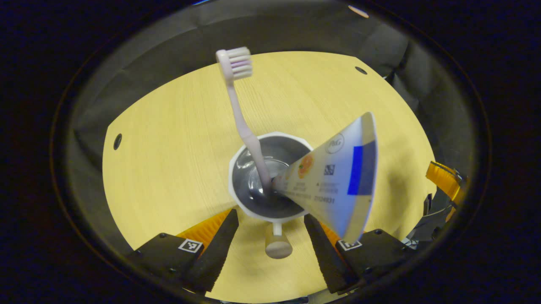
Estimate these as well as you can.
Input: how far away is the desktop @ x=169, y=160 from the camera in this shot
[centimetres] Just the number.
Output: 19.9
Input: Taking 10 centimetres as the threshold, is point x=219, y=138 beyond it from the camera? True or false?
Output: True
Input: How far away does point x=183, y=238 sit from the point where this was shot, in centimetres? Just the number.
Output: 6.8
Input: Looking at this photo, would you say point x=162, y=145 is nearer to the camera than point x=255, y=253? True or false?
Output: False
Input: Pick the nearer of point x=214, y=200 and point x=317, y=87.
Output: point x=214, y=200
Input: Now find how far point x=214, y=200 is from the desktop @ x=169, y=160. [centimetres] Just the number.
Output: 12.4
